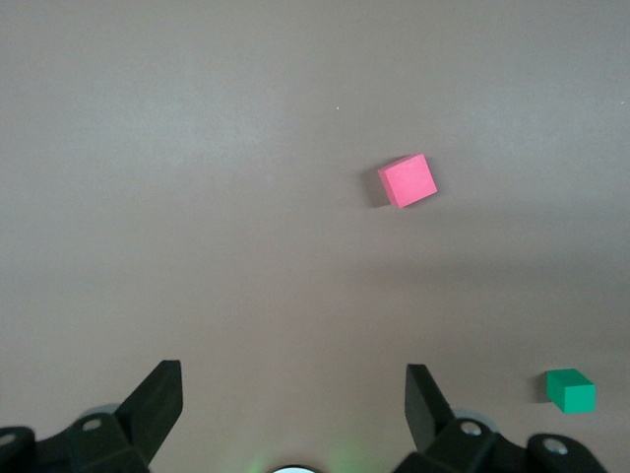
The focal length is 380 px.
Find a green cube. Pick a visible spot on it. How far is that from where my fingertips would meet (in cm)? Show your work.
Where the fingertips would meet: at (294, 385), depth ≈ 16.4 cm
Green cube: at (571, 390), depth ≈ 61.8 cm
Ahead = object depth − fingertip depth = 61.8 − 16.4 = 45.4 cm
Right of the fingertips ≈ 42.4 cm
Down from the fingertips ≈ 18.3 cm
Straight-line distance = √(ahead² + right² + down²) = √(45.4² + 42.4² + 18.3²) = 64.8 cm
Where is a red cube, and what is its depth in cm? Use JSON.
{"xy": [408, 181], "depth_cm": 54.4}
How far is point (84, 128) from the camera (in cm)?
58.6
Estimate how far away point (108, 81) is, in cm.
57.3
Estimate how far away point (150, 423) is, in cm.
12.3
